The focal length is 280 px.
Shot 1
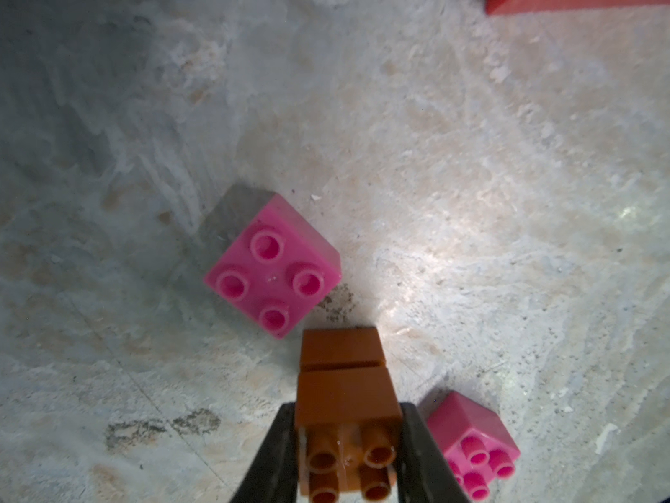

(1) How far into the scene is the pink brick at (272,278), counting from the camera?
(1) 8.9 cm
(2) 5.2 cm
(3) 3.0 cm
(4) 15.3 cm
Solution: 1
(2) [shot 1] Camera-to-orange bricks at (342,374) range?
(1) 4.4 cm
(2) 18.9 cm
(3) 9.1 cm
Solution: 3
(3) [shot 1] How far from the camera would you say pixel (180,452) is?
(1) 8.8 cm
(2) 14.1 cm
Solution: 2
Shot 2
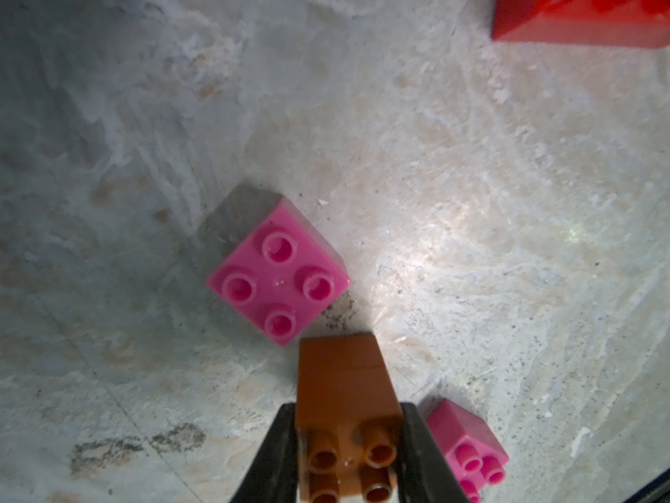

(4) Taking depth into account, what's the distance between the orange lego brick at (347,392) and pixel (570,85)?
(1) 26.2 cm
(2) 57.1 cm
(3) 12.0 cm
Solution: 3
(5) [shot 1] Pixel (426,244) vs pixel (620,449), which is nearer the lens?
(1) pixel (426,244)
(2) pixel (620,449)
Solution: 1
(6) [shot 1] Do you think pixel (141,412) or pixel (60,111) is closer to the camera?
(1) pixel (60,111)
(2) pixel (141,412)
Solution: 1
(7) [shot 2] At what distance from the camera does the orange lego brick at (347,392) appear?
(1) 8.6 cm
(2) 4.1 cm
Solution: 1
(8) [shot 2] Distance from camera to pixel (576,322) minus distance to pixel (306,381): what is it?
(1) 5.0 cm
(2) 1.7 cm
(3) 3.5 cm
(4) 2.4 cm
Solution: 3
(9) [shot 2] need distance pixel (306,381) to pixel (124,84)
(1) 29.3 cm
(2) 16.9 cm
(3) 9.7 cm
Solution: 3
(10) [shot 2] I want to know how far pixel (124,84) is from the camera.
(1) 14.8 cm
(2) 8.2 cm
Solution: 2
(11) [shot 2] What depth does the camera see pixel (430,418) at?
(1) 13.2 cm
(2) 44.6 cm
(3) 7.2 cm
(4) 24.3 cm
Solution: 1
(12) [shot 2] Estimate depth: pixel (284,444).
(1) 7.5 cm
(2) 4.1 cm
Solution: 1
